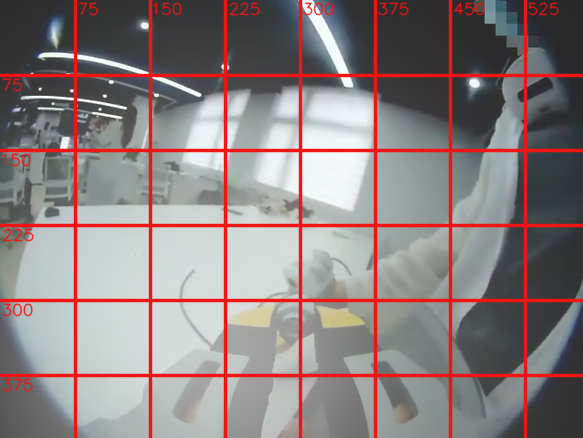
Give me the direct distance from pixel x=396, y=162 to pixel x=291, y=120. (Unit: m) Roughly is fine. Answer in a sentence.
The distance is about 1.7 m.
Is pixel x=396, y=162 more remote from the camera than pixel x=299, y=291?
yes
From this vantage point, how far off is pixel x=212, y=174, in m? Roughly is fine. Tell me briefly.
Roughly 3.3 m.
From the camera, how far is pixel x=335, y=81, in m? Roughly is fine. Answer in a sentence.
Its depth is about 2.3 m.
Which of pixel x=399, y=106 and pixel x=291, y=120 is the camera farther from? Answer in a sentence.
Pixel x=291, y=120 is more distant.
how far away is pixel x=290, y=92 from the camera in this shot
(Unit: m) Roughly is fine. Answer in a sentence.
Its depth is about 2.6 m.
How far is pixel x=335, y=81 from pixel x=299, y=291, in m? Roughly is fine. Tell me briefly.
Estimated: 3.1 m.
